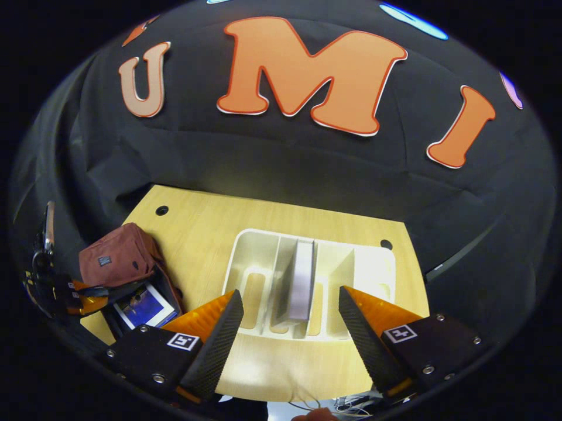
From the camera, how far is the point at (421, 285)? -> 48 centimeters
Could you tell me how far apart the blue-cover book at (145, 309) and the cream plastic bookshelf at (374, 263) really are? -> 56 centimeters
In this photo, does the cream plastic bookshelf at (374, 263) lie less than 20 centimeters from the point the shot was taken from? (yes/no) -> no
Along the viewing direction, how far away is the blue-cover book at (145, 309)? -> 32 centimeters
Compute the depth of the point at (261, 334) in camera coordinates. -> 37 centimeters
